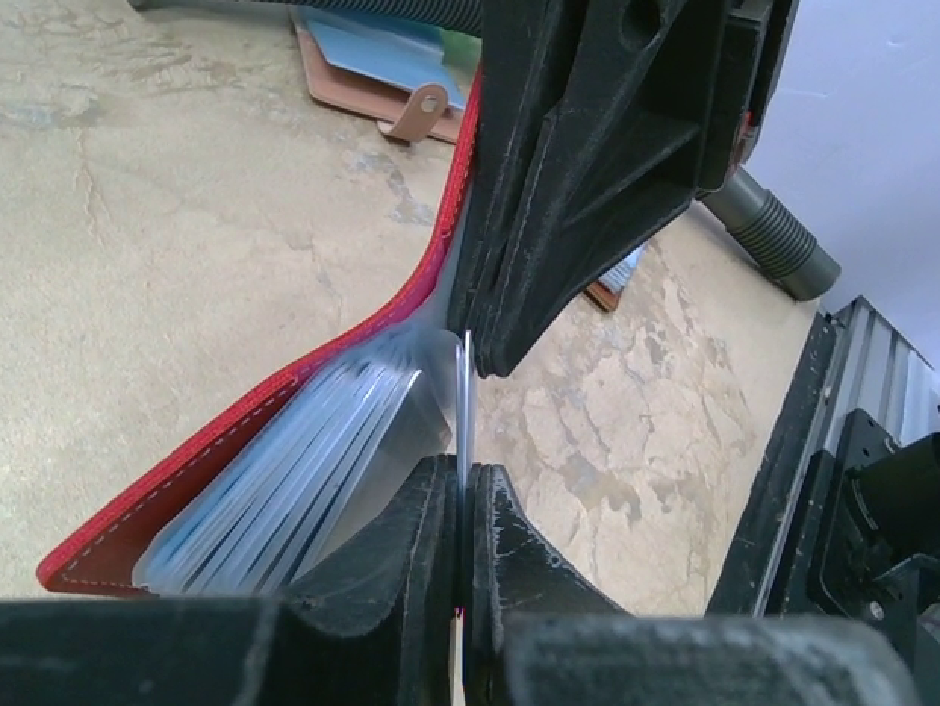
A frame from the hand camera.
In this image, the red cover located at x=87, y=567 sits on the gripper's left.
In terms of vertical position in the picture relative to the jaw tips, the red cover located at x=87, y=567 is further down.
